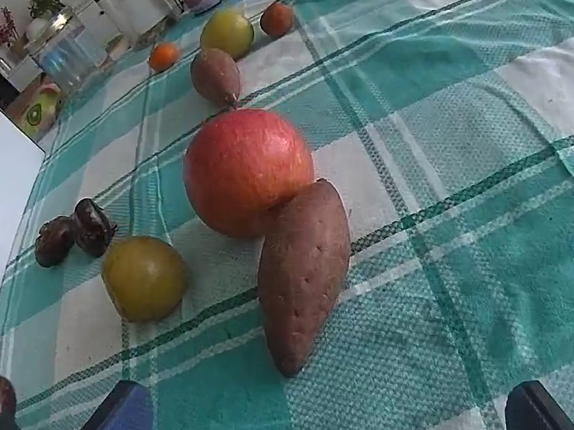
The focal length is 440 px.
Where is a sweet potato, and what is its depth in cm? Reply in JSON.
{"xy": [302, 267], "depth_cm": 18.0}
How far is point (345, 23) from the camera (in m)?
0.332
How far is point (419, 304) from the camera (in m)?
0.181
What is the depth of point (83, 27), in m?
0.490
